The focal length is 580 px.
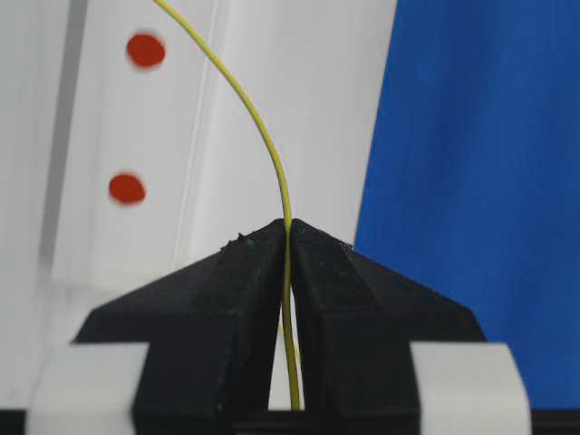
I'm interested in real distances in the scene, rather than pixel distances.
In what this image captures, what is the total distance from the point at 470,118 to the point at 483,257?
72 mm

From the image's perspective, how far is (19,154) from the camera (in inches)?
10.70

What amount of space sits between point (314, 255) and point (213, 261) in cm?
2.2

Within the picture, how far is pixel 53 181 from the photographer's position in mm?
275

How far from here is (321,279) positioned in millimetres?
100

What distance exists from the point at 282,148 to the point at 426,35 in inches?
3.54

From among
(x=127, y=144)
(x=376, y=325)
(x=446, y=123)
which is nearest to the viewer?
(x=376, y=325)

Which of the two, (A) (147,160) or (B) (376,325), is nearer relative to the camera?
(B) (376,325)

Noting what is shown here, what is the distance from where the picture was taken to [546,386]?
31.1cm

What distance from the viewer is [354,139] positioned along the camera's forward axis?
0.282 meters

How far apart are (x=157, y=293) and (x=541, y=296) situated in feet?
0.878

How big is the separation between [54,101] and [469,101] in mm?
201

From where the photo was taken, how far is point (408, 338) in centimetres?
7.2

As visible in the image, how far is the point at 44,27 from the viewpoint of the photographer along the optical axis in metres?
0.265

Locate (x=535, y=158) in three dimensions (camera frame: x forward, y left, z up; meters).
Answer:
(0.290, -0.129, 0.028)

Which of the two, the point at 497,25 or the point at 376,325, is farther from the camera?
the point at 497,25

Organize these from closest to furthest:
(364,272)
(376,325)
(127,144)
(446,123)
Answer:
1. (376,325)
2. (364,272)
3. (127,144)
4. (446,123)

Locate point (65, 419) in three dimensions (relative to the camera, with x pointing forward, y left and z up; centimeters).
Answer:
(6.1, 2.3, -2.2)

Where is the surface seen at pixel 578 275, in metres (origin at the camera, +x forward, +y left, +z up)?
(0.299, -0.156, -0.032)

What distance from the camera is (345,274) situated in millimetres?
102

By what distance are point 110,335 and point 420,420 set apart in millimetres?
38

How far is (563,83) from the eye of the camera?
0.919 ft
